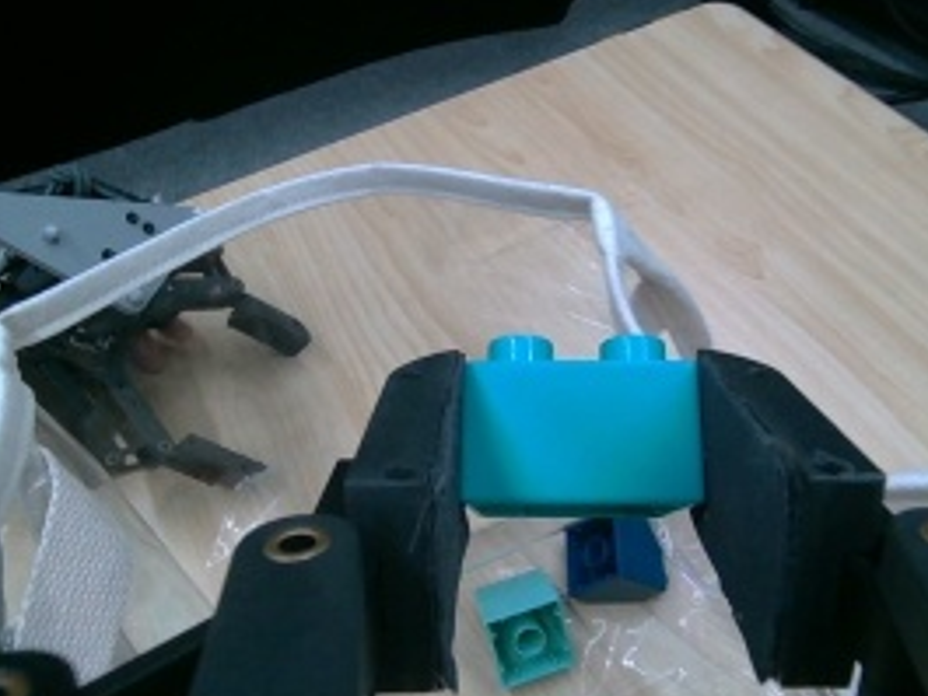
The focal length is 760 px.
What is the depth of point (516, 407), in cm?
9.0
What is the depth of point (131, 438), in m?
0.327
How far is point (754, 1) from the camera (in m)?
1.593
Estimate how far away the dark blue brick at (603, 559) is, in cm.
33.4
